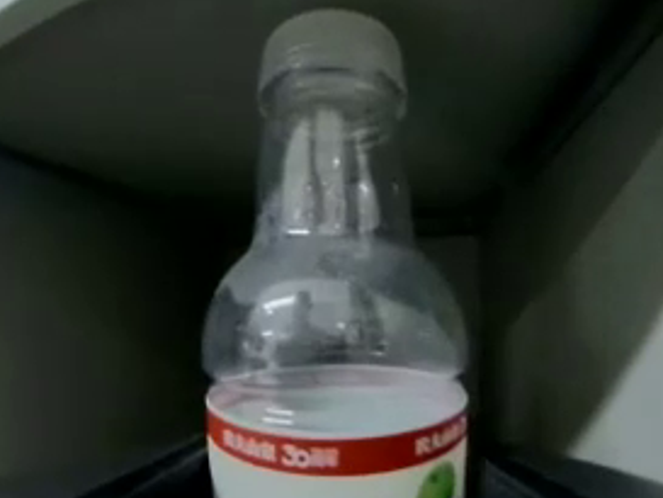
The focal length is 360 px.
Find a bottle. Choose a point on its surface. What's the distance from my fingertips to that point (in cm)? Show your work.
Where the fingertips would meet: pixel (313, 434), depth ~ 10.7 cm
Bottle: pixel (333, 351), depth ~ 6.8 cm
Forward = object depth - fingertip depth = 6.8 - 10.7 = -3.9 cm
Right of the fingertips ~ 0.6 cm
Down from the fingertips ~ -3.6 cm
Straight-line distance = sqrt(forward**2 + right**2 + down**2) = sqrt((-3.9)**2 + 0.6**2 + (-3.6)**2) = 5.3 cm
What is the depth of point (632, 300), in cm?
9.4
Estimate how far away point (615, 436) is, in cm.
9.8
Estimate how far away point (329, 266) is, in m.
0.074
